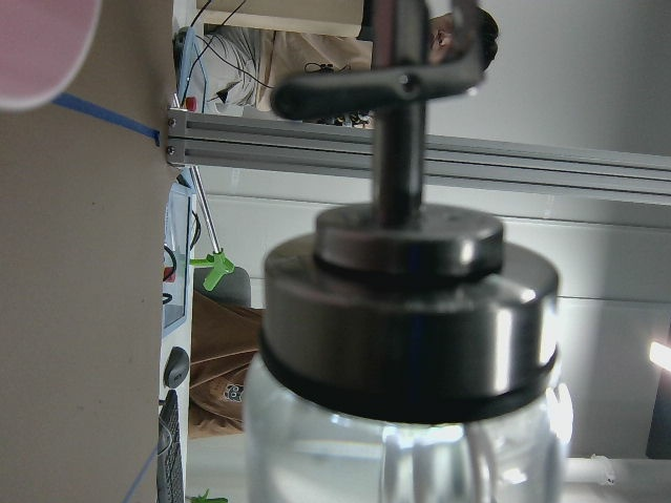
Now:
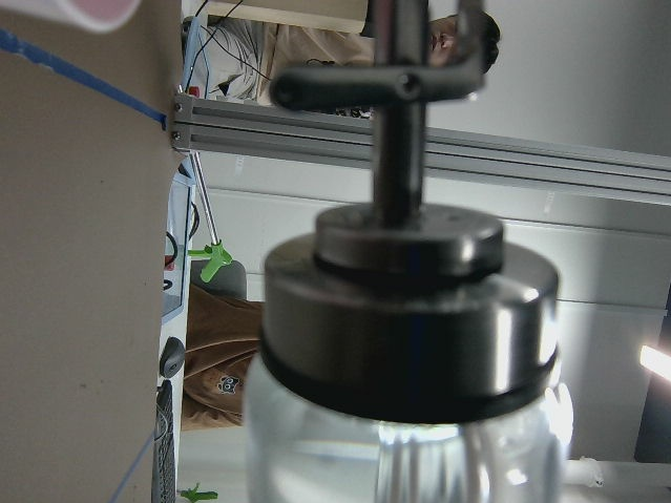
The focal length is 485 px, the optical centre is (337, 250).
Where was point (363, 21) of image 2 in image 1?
[360, 25]
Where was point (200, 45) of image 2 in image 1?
[196, 55]
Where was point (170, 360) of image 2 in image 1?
[175, 370]
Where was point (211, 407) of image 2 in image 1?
[218, 415]
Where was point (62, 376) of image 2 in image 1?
[58, 401]
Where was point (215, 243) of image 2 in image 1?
[217, 251]
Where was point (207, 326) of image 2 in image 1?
[213, 334]
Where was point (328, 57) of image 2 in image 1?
[326, 60]
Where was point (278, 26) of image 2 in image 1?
[275, 33]
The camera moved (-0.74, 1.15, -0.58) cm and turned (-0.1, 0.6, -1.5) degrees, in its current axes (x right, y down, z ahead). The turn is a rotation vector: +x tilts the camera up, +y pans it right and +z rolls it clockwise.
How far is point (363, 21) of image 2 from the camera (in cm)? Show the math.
In image 1: (360, 25)
Lens distortion: small
Without the rotation = (360, 25) rotated by (0.1, -0.6, 1.5) degrees = (361, 25)
Shift in y = 25 − 21 = 4 px, too small to triangulate
Depth ≈ 120.1 cm
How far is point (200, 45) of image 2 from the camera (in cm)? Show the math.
In image 1: (196, 55)
Lens distortion: small
Without the rotation = (196, 55) rotated by (0.1, -0.6, 1.5) degrees = (196, 50)
Shift in y = 50 − 45 = 5 px, too small to triangulate
Depth ≈ 101.9 cm
